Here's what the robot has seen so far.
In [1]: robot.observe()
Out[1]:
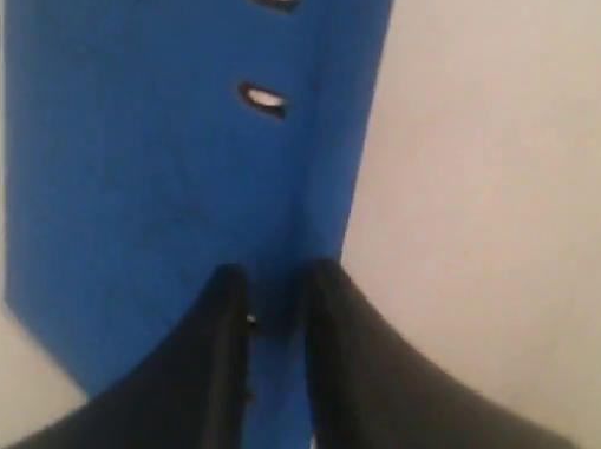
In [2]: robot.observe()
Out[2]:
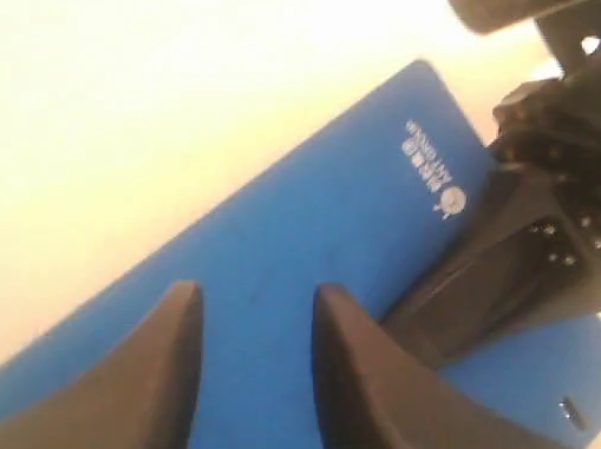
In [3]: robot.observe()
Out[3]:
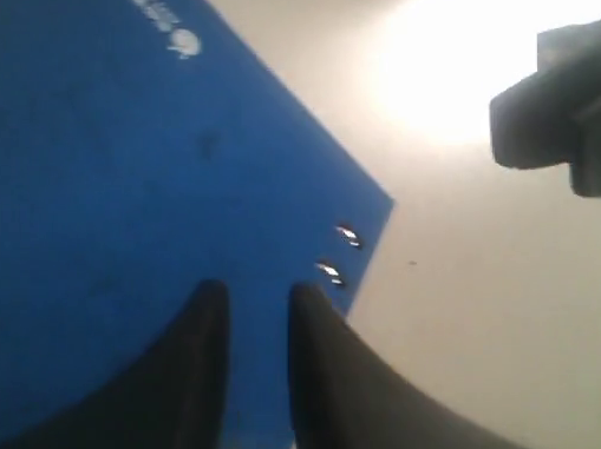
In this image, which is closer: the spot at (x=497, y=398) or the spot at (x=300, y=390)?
the spot at (x=300, y=390)
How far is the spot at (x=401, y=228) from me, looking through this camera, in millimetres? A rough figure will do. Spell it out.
two hundred seventy-three millimetres
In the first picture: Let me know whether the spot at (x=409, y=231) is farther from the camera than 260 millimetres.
no
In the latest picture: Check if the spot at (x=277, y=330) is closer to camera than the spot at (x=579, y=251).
yes
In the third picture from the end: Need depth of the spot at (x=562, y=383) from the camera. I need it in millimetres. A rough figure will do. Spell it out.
one hundred seventy-five millimetres
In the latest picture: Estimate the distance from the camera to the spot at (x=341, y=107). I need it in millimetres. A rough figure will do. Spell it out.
two hundred sixty-five millimetres
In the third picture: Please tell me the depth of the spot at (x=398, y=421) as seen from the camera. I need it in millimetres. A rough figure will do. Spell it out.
sixty-nine millimetres
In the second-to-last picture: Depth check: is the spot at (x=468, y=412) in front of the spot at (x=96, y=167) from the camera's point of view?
yes
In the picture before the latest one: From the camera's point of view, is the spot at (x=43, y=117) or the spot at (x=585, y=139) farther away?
the spot at (x=43, y=117)
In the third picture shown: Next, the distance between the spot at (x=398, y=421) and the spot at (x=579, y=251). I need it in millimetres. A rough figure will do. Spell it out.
three hundred sixty millimetres
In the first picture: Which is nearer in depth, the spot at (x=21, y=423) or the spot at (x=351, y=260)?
the spot at (x=351, y=260)
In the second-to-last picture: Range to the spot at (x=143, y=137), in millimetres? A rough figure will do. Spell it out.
two hundred eighty millimetres
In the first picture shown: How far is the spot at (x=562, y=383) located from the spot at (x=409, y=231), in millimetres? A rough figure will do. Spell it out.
sixty-three millimetres
